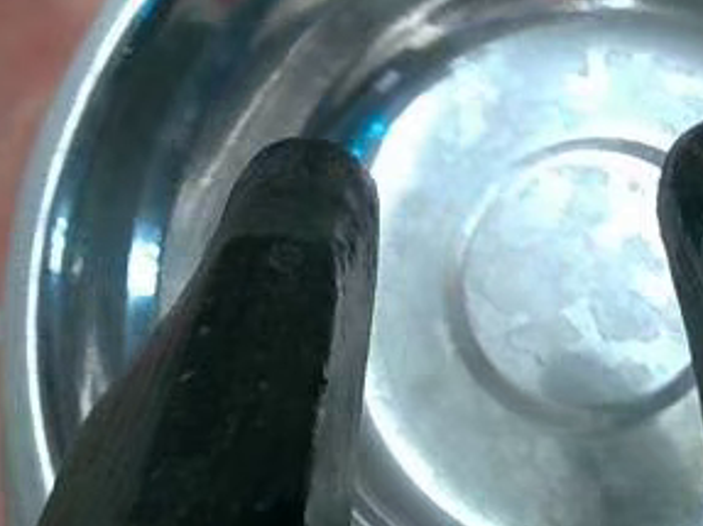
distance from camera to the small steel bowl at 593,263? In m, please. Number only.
0.158
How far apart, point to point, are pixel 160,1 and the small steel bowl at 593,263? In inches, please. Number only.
3.3
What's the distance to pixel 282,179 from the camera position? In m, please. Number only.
0.094
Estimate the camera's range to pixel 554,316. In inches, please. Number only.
6.3
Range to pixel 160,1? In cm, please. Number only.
16.2
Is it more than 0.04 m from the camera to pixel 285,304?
Yes
